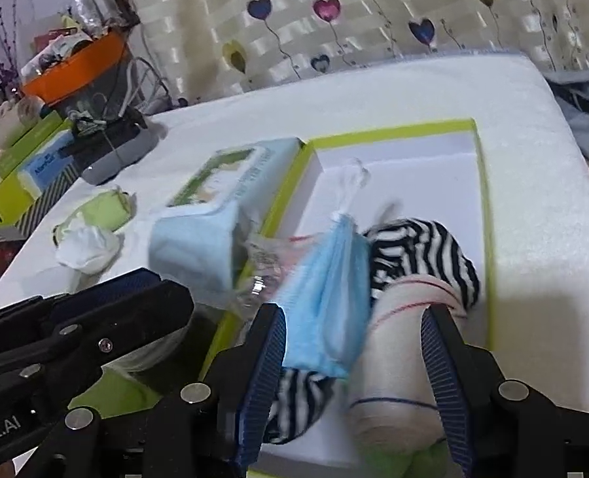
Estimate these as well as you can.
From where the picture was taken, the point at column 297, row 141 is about 34.5 centimeters away.
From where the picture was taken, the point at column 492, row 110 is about 35.3 centimeters away.
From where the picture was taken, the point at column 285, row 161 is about 32.7 centimeters away.
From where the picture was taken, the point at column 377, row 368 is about 15.5 centimeters away.
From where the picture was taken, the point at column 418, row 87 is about 43.9 centimeters away.
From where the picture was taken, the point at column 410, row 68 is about 48.5 centimeters away.
